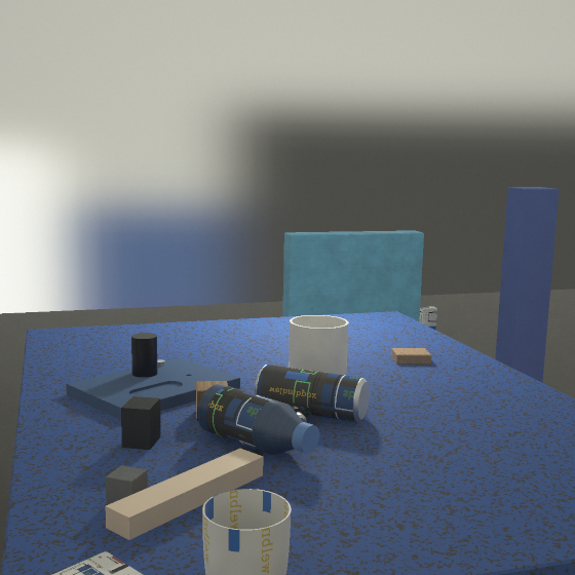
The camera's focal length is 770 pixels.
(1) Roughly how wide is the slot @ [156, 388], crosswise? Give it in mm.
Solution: ~30 millimeters.
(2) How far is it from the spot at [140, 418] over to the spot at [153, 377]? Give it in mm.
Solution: ~210 millimeters.
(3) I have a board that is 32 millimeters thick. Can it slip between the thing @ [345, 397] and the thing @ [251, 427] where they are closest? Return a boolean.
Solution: True
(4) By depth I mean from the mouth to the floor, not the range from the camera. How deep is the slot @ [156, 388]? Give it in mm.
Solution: ~4 millimeters.
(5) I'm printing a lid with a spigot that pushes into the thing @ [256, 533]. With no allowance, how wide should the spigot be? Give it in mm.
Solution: ~63 millimeters.
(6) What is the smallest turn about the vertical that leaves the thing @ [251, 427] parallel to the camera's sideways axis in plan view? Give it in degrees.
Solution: ~40 degrees.
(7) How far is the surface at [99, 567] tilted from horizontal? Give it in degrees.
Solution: ~0 degrees.
